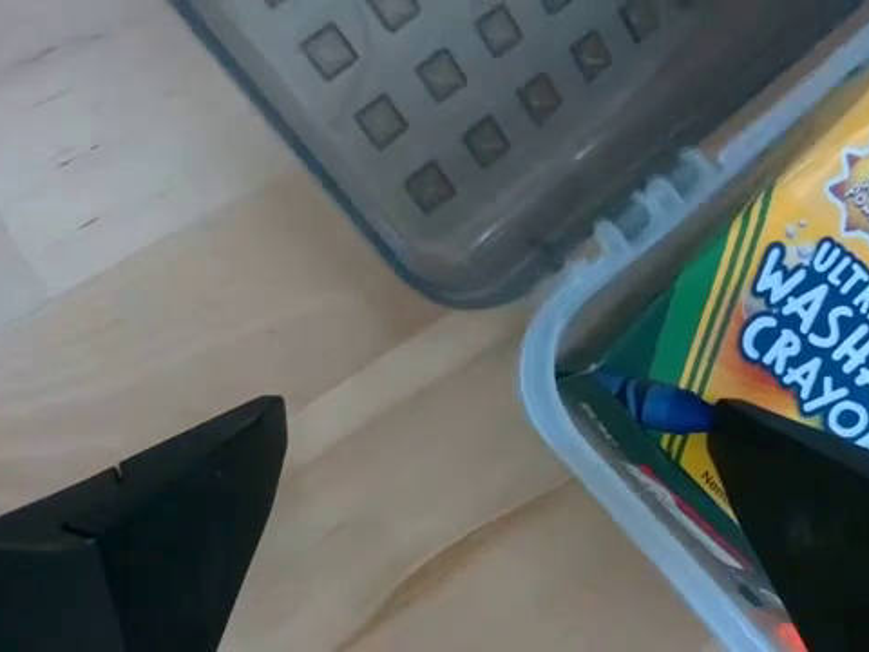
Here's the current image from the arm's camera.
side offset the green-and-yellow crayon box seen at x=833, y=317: Right 6.2 centimetres.
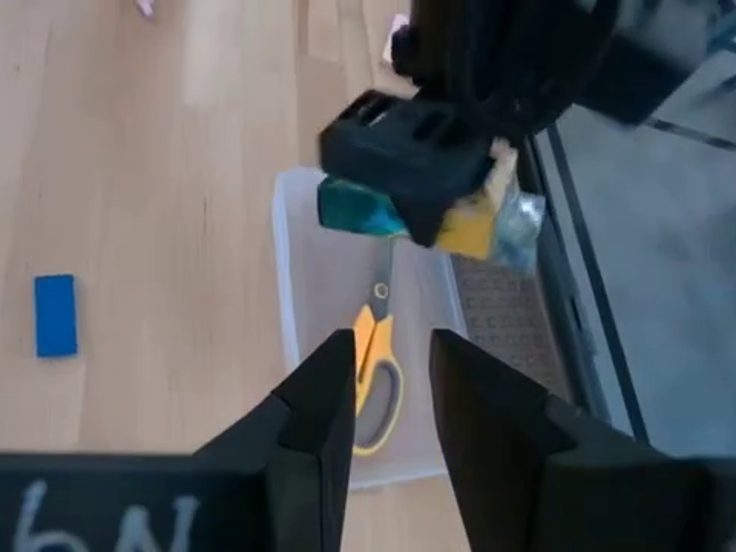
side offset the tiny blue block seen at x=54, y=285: Left 17.9 centimetres.
